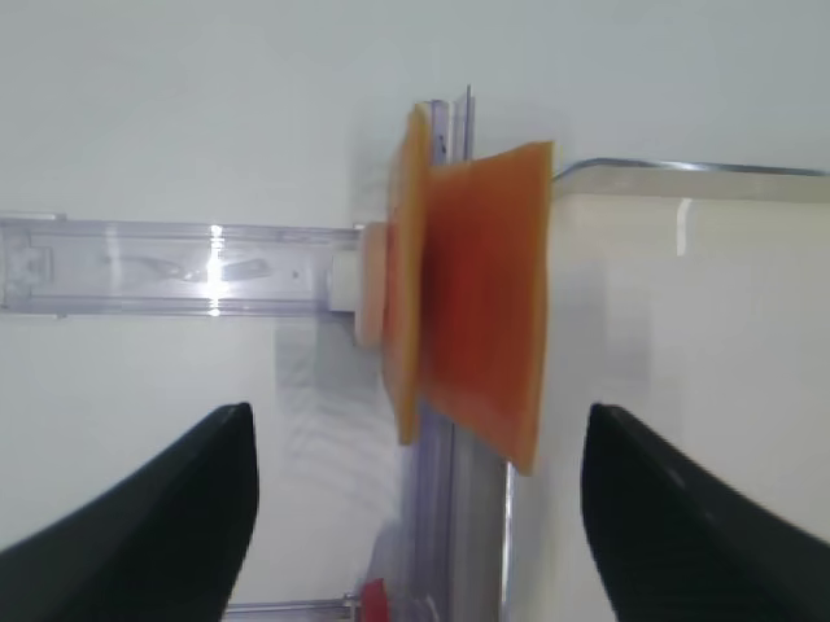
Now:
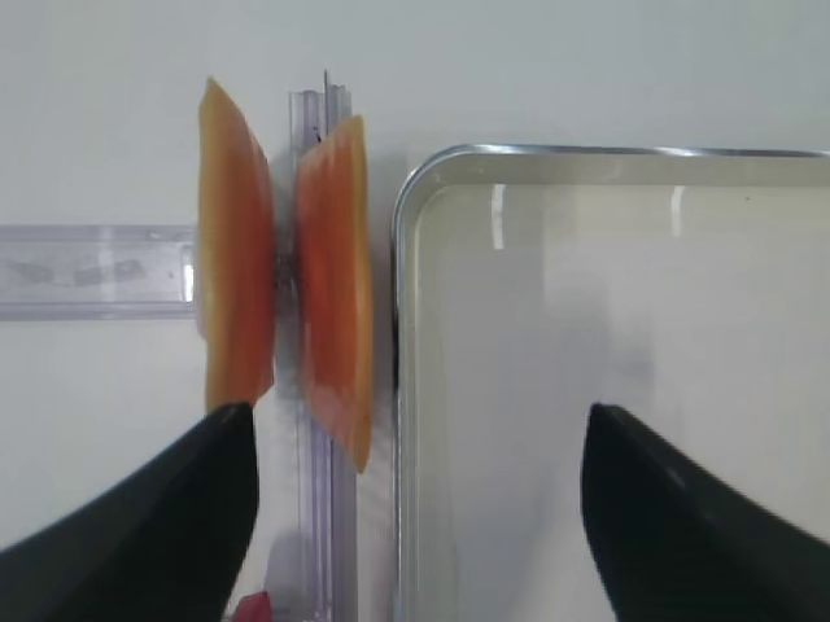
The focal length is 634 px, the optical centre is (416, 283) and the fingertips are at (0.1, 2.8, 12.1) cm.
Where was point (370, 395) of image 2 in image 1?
[538, 403]
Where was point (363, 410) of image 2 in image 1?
[532, 416]
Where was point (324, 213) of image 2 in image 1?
[484, 226]
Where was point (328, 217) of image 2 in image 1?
[494, 230]
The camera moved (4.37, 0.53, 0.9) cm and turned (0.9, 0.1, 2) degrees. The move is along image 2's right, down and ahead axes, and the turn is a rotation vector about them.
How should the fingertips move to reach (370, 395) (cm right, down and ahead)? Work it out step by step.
Same point in image 1: (538, 403)
Lens distortion: small
Without the rotation = (538, 403) rotated by (-0.9, -0.1, -2) degrees = (542, 409)
Shift in x = 542 − 370 = 172 px
Pixels from centre = 542 − 416 = 126 px
Depth = (focal length × move right − pixels from centre × move ahead) ÷ shift = (634 × 4.37 − 126 × 0.9) ÷ 172 = (2770.58 − 113.4) ÷ 172 = 2657.18 ÷ 172 = 15.4 cm
Right of the camera = (x − centre x) × depth ÷ focal length = (370 − 416) × 15.4 ÷ 634 = -1.1 cm
Down from the camera = (y − centre y) × depth ÷ focal length = (395 − 283) × 15.4 ÷ 634 = 2.7 cm
From the fingertips = (right, down, depth) − fingertips = (-1.1, 2.7, 15.4) − (0.1, 2.8, 12.1) = (-1.2, -0.1, 3.3) cm
Would closing now pinch that exact spot? no
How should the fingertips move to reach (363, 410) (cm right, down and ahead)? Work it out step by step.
Same point in image 1: (532, 416)
Lens distortion: small
Without the rotation = (532, 416) rotated by (-0.9, -0.1, -2) degrees = (536, 422)
Shift in x = 536 − 363 = 173 px
Pixels from centre = 536 − 416 = 120 px
Depth = (focal length × move right − pixels from centre × move ahead) ÷ shift = (634 × 4.37 − 120 × 0.9) ÷ 173 = (2770.58 − 108) ÷ 173 = 2662.58 ÷ 173 = 15.4 cm
Right of the camera = (x − centre x) × depth ÷ focal length = (363 − 416) × 15.4 ÷ 634 = -1.3 cm
Down from the camera = (y − centre y) × depth ÷ focal length = (410 − 283) × 15.4 ÷ 634 = 3.1 cm
From the fingertips = (right, down, depth) − fingertips = (-1.3, 3.1, 15.4) − (0.1, 2.8, 12.1) = (-1.4, 0.3, 3.3) cm
Would closing now pinch that exact spot? no
